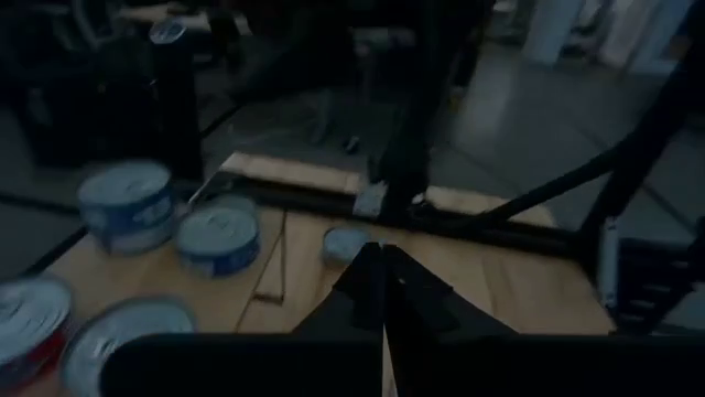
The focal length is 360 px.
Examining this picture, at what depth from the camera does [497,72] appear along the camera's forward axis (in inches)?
204.81

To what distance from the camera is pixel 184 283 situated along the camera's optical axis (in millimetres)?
343

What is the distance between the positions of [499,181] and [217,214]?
2.78 meters

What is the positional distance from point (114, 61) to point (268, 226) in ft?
9.96

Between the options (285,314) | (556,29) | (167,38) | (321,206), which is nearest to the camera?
(285,314)

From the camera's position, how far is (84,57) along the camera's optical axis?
264.9 cm

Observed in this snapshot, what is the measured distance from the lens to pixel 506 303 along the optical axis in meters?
0.57

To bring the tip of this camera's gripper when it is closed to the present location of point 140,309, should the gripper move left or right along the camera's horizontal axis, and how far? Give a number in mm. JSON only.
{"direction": "left", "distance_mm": 181}

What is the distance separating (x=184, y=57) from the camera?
1330 millimetres

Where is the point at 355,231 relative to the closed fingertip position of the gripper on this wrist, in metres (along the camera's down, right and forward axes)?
(0.033, -0.010, 0.520)

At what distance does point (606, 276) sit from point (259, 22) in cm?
67.5

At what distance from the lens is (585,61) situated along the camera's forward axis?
16.764 feet

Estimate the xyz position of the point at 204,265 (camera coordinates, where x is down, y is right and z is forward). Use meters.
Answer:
(0.061, -0.145, 0.342)

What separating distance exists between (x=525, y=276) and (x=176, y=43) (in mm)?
1357

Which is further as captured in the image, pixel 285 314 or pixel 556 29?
pixel 556 29

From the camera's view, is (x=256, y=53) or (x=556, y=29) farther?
(x=556, y=29)

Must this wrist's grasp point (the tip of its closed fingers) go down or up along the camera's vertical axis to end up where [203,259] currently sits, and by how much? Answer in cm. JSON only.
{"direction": "down", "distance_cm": 3.6}

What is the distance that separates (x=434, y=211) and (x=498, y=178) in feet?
7.84

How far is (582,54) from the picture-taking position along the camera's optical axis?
16.624 ft

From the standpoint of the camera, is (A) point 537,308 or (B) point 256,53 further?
(A) point 537,308

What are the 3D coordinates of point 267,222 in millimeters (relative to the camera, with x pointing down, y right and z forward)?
(25, -108, 438)

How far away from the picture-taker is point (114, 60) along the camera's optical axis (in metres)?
2.71

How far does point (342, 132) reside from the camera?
322.7cm

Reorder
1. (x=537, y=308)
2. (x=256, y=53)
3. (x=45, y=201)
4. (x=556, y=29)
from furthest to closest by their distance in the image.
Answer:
(x=556, y=29) > (x=45, y=201) > (x=537, y=308) > (x=256, y=53)

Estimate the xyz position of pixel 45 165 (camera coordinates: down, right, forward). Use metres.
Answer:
(-0.245, -2.125, 2.425)

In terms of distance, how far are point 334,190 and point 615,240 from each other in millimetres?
530

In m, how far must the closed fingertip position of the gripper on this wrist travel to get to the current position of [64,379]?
0.25
